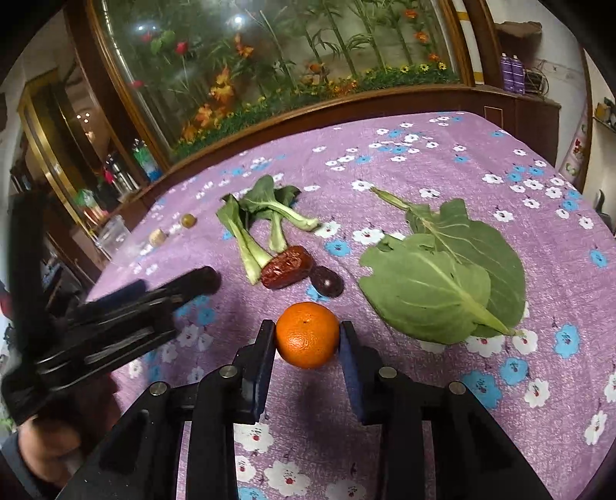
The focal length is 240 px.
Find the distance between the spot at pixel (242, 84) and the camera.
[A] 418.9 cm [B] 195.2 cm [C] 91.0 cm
C
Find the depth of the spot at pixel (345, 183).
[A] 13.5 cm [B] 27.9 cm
B
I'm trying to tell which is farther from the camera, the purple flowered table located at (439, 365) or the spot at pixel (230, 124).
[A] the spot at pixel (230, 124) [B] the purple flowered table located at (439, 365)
A
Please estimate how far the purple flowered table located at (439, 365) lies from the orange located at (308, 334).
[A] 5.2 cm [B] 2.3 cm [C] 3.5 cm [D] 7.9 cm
D
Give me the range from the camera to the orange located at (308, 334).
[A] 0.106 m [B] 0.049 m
A
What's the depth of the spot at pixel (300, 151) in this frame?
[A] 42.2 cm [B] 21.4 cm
A
